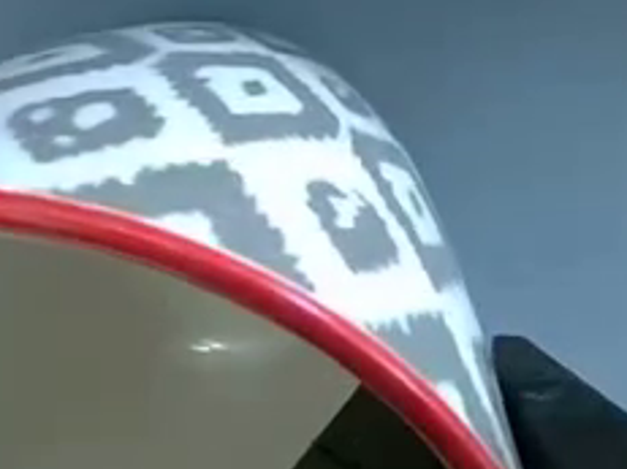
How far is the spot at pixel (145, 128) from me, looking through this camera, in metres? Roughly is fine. 0.08 m
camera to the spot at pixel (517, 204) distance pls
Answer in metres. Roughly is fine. 0.18 m
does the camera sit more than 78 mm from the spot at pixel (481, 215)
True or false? true
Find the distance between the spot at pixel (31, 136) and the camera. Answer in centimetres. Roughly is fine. 8 cm
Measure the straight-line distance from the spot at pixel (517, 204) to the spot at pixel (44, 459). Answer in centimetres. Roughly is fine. 10 cm
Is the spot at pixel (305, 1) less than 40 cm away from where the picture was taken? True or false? true
